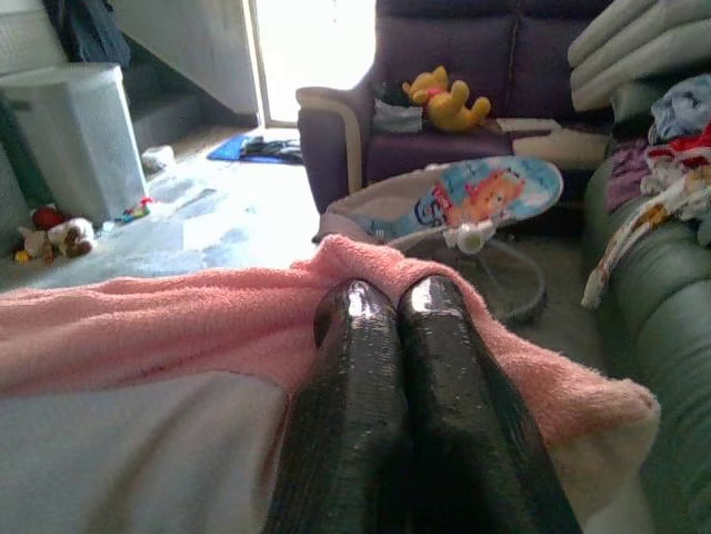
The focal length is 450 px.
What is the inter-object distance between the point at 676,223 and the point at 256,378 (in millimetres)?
948

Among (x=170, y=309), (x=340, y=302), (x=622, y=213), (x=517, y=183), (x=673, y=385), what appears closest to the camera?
(x=340, y=302)

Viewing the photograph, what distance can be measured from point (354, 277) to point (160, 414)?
50 mm

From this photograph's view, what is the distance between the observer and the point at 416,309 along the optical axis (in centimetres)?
7.9

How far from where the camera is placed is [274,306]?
10.8 cm

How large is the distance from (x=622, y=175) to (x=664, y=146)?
0.090 metres

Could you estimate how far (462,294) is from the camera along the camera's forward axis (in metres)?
0.091

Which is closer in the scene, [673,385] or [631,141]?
[673,385]

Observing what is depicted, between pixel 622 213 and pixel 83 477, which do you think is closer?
pixel 83 477

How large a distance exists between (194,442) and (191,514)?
0.042ft

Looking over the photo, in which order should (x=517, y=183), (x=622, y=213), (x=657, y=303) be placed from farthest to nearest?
(x=517, y=183), (x=622, y=213), (x=657, y=303)

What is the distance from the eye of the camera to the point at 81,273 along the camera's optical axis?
1425 millimetres

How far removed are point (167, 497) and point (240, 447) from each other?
0.049 ft

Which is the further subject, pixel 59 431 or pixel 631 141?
pixel 631 141

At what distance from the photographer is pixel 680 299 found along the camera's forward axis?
701mm

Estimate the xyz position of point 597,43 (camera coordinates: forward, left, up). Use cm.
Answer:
(126.7, -68.2, 61.3)

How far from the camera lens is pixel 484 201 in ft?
3.985

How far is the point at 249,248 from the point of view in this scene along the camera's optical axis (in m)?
1.508

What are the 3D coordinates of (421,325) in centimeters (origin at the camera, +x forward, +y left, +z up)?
(7.3, -1.1, -1.0)

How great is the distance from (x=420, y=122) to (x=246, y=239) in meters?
0.700

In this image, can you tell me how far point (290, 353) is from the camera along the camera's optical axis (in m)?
0.104

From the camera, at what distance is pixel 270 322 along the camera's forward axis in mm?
107

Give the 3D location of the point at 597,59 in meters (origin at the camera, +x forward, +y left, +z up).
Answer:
(1.279, -0.689, 0.575)
